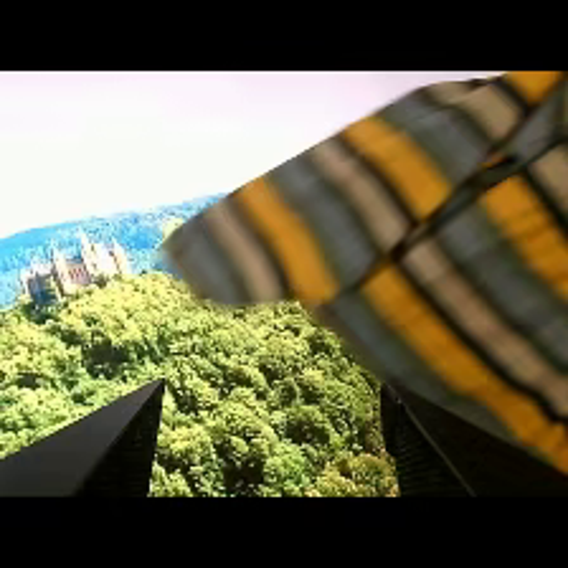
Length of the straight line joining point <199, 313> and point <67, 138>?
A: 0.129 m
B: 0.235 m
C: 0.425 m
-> B
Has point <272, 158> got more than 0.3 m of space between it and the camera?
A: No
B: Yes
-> B
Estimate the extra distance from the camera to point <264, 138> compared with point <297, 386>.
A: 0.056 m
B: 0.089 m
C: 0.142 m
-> C
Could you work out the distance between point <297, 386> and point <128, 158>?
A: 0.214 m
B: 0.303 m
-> B
